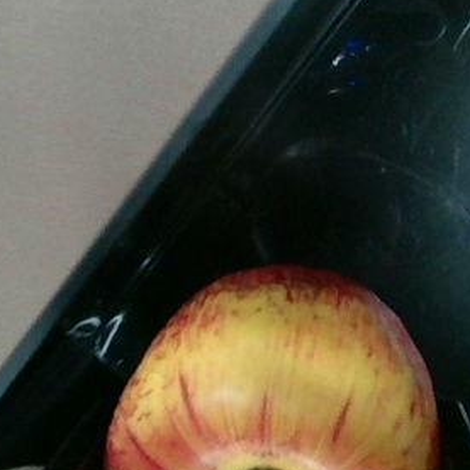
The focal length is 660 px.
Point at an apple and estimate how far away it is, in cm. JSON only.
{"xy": [270, 462], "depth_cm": 12.4}
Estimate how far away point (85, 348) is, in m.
0.237
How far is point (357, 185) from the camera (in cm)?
22.3
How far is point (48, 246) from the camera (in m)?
0.239
